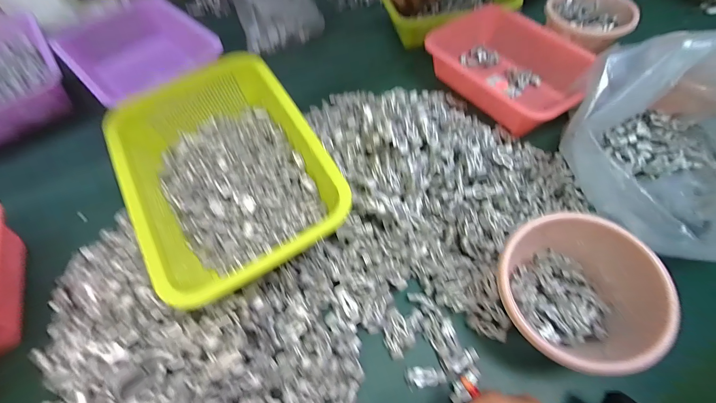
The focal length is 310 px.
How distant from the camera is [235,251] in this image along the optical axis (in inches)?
13.21

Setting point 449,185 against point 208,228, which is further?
point 449,185

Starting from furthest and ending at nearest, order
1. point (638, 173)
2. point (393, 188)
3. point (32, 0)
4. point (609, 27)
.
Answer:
1. point (32, 0)
2. point (609, 27)
3. point (638, 173)
4. point (393, 188)

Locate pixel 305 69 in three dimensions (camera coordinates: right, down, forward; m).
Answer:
(-0.111, -0.279, 0.657)

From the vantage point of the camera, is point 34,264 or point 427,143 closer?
point 427,143

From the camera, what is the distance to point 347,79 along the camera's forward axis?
647mm

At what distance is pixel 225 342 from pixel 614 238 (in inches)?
16.47

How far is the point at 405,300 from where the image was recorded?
0.39m

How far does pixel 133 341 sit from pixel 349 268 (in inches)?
9.50

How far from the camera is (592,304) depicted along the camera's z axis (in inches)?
13.83

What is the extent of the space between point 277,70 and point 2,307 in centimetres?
55.1

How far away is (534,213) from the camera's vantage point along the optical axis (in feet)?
1.35

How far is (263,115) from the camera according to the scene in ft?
1.33

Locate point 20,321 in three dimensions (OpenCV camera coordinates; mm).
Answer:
(-429, 152, 396)

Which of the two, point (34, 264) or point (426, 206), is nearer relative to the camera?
point (426, 206)

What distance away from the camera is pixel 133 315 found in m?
0.34

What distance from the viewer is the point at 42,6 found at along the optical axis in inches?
43.05

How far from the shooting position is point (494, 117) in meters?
0.53

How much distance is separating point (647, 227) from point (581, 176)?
91 millimetres

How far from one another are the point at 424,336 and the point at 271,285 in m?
0.19

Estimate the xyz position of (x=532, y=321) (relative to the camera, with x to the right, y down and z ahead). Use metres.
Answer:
(0.195, 0.134, 0.347)

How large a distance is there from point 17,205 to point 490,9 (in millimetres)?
861

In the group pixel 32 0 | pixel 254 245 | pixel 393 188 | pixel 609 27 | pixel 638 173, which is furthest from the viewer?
pixel 32 0
